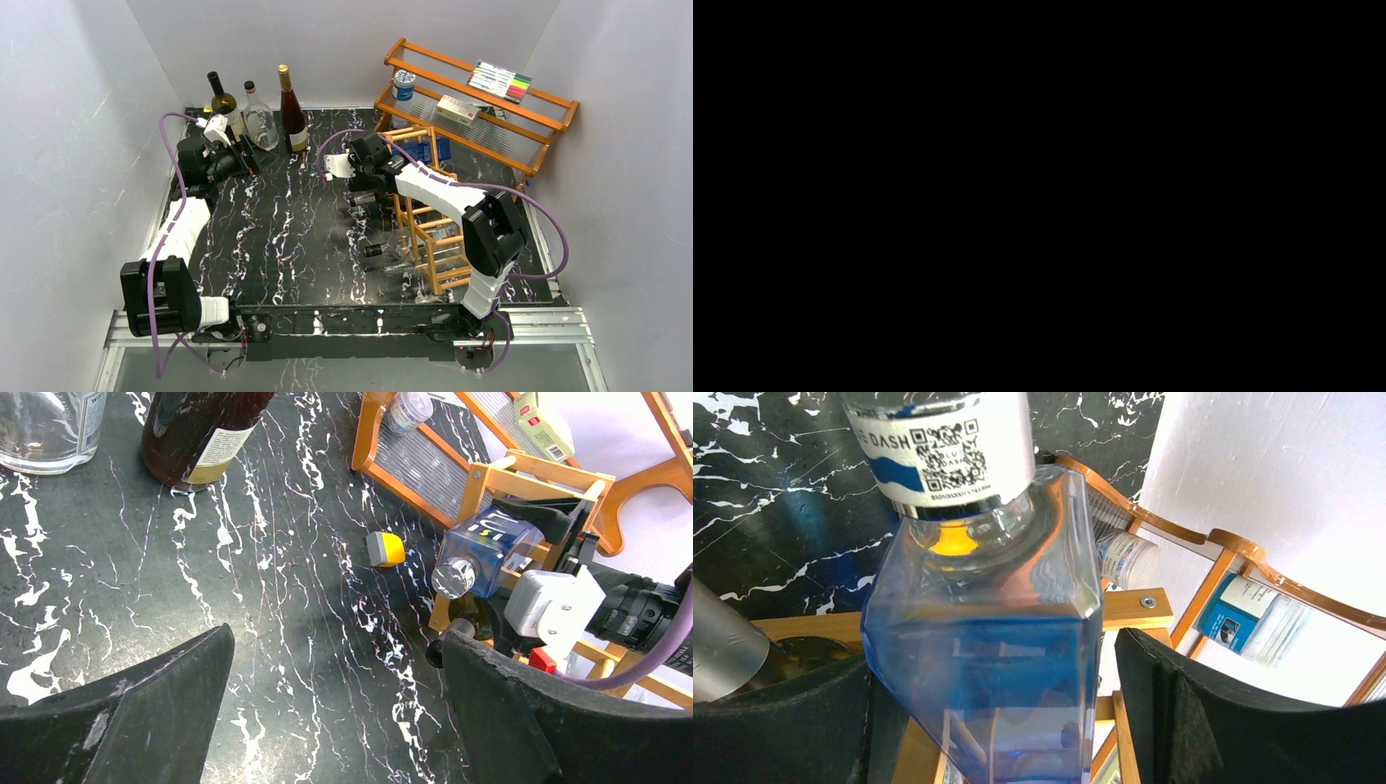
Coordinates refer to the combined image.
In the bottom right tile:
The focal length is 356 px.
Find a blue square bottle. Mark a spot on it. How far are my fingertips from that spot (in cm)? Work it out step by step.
Where the fingertips would meet: at (1021, 633), depth ~ 14.9 cm
Blue square bottle: at (978, 661), depth ~ 7.9 cm
Ahead = object depth - fingertip depth = 7.9 - 14.9 = -7.0 cm
Right of the fingertips ~ -0.6 cm
Down from the fingertips ~ -0.2 cm
Total distance = sqrt(ahead**2 + right**2 + down**2) = sqrt((-7.0)**2 + (-0.6)**2 + (-0.2)**2) = 7.0 cm
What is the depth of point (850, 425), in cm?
18.4
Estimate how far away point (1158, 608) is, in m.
0.175
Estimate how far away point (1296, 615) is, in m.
0.284
